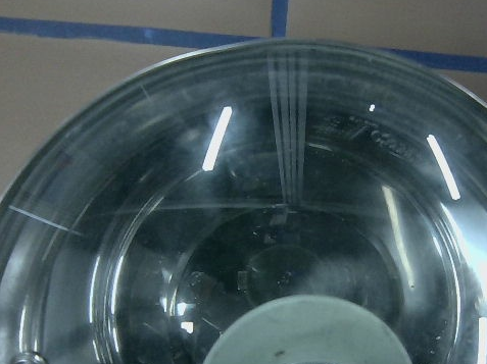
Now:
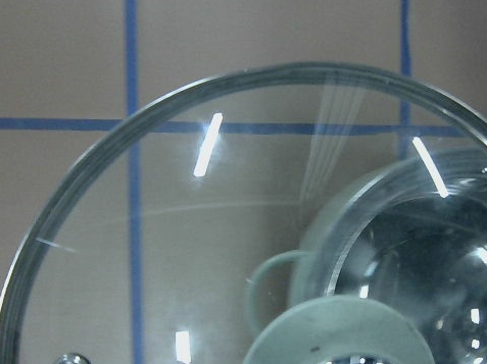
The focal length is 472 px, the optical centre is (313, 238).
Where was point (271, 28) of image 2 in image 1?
out of view
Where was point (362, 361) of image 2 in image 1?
moved
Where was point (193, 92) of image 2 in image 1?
moved
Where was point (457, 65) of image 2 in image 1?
out of view
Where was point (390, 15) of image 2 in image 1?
out of view
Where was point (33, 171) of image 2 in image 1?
out of view
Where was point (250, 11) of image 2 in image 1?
out of view
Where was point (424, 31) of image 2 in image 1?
out of view
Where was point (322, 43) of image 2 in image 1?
out of view
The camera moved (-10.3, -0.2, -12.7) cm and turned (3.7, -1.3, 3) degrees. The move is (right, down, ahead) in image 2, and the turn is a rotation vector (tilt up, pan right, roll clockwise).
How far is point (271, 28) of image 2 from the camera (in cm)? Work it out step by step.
In image 1: out of view, so can't triangulate
Depth by eye ≈ 41.6 cm
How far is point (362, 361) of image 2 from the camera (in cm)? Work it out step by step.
In image 1: it moved, so can't triangulate
Depth by eye ≈ 13.9 cm
